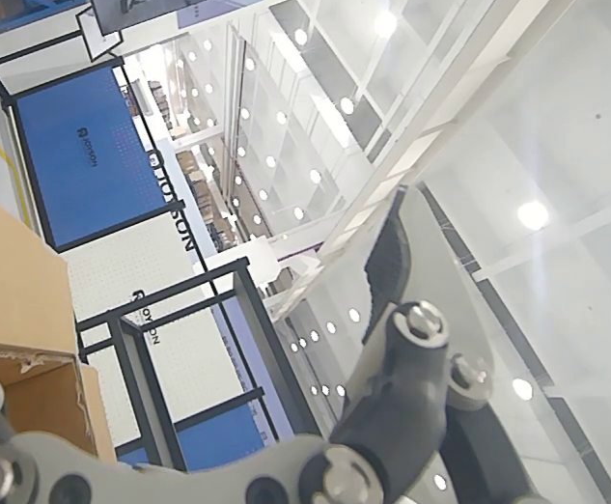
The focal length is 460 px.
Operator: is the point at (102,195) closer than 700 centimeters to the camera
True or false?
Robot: true
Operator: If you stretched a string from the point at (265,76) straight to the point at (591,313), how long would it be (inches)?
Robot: approx. 170.5 inches
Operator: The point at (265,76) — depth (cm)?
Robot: approx. 602.5 centimeters
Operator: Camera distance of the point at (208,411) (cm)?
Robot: approx. 307.8 centimeters
